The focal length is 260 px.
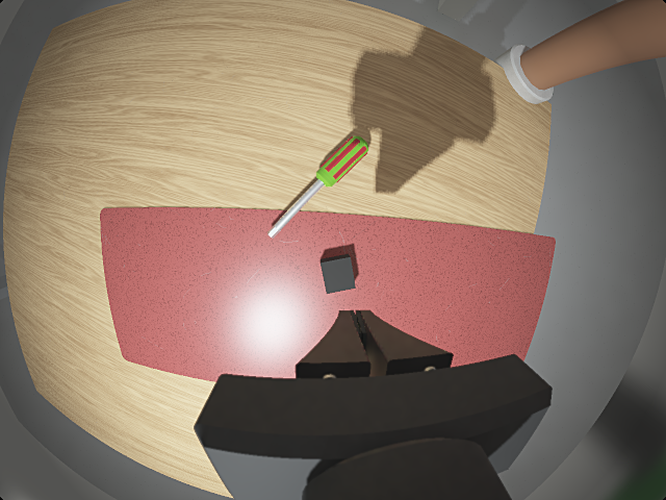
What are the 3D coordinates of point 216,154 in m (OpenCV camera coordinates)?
(-0.120, -0.099, 0.236)

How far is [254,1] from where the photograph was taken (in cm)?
20.0

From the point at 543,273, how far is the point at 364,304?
27.6 cm

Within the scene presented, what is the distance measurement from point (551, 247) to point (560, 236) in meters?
1.233

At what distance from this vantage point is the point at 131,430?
0.302 metres

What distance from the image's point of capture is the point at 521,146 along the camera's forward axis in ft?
0.834

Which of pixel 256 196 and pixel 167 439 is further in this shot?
pixel 167 439

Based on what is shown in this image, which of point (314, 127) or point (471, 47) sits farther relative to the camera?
point (471, 47)

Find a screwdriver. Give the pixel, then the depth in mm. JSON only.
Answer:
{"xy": [327, 176], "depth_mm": 227}

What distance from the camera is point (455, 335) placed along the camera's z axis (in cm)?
29.2

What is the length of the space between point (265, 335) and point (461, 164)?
11.59 inches

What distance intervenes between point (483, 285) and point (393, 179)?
174 millimetres

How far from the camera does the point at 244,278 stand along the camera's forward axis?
261 millimetres

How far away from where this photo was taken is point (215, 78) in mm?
219

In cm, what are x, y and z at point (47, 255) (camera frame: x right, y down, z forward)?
(-46.9, 0.9, 23.3)

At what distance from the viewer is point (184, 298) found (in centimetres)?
26.0

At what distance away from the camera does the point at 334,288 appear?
0.825 ft

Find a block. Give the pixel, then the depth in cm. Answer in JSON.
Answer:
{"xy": [337, 273], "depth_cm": 24.9}

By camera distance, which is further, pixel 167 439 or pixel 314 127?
pixel 167 439
